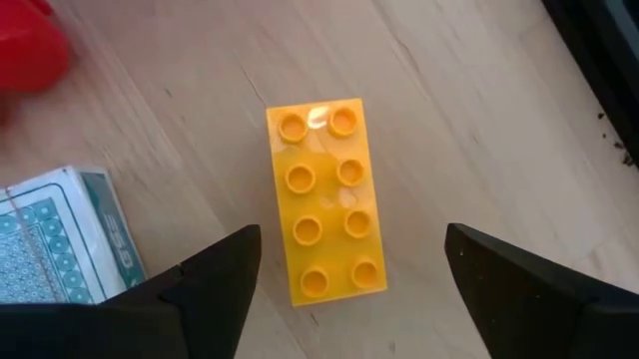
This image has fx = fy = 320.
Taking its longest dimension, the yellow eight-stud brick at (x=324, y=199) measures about 6.3 cm.
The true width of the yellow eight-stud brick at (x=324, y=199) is 3.1 cm.
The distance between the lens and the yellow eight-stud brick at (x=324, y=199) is 10.3 cm.
